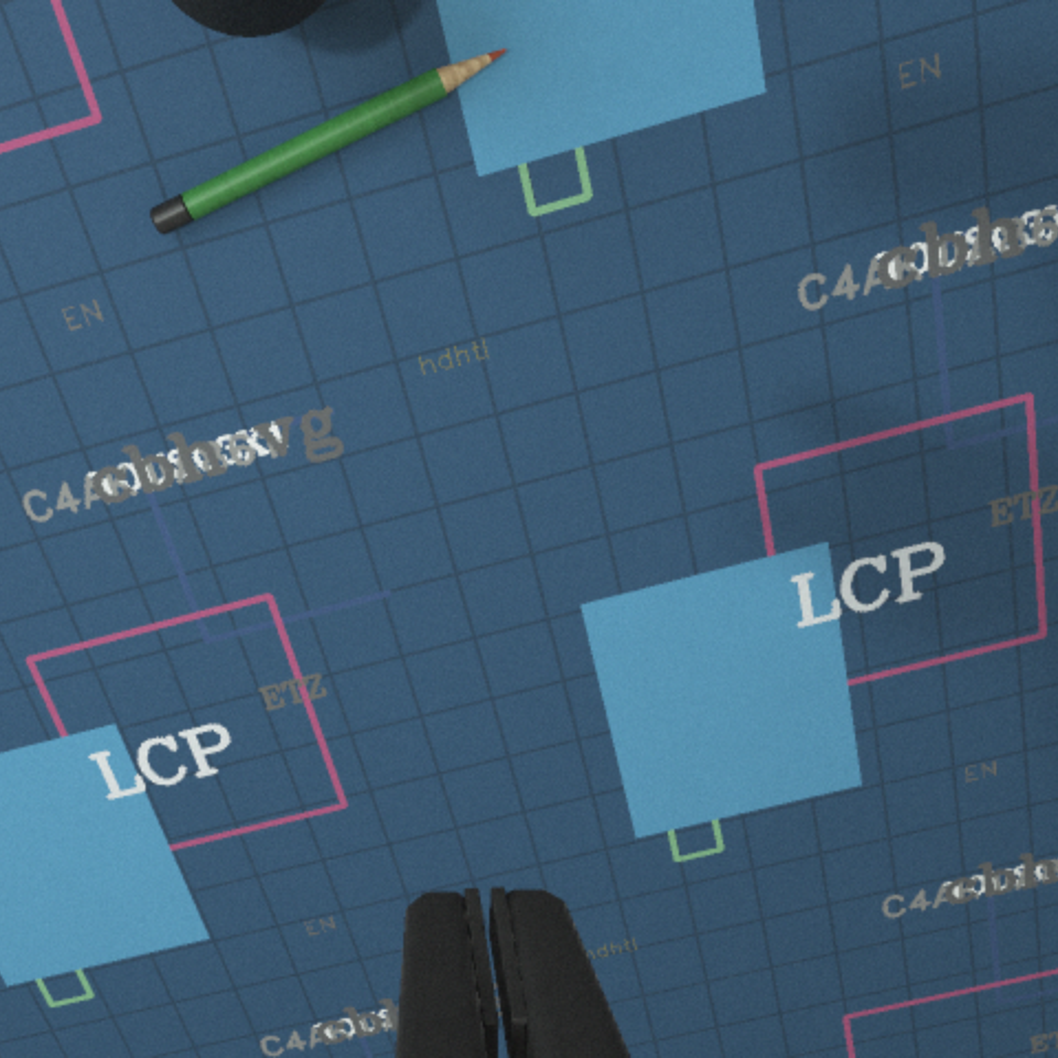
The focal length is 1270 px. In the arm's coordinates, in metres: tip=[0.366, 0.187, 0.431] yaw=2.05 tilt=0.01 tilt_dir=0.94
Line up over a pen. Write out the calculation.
Pen: at (316, 144)
Where the gripper would land: (360, 144)
Error right in the picture: about -0.016 m
Error up in the picture: about 0.002 m
Picture right, in the arm's axes = (cos(yaw), sin(yaw)) = (cos(2.05), sin(2.05)) = (-0.461, 0.887)
Picture up, in the arm's axes = (-sin(yaw), cos(yaw)) = (-0.887, -0.461)
Move = error right * picture right + error up * picture up = -0.016 * (-0.461, 0.887) + 0.002 * (-0.887, -0.461) = (0.006, -0.015) m
Target = tip + move = (0.366, 0.187) + (0.006, -0.015) = (0.372, 0.172) m
Length of the move = sqrt(0.006^2 + (-0.015)^2) = 0.016 m
Already lined up (within 0.02 m)? 0.016 < 0.02, so yes
